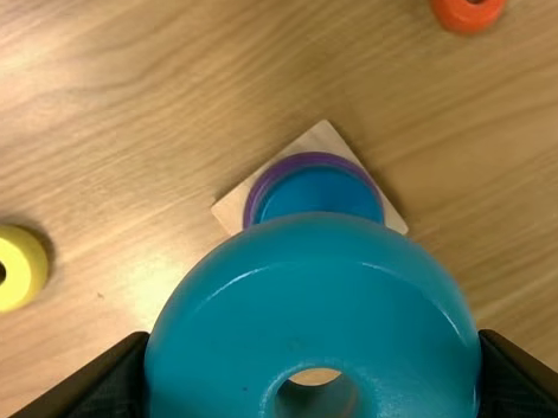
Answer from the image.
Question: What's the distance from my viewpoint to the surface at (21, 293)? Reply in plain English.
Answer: Approximately 264 mm.

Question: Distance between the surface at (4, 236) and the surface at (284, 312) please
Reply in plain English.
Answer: 240 mm or so.

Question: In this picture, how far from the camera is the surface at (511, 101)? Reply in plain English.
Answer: Depth: 281 mm.

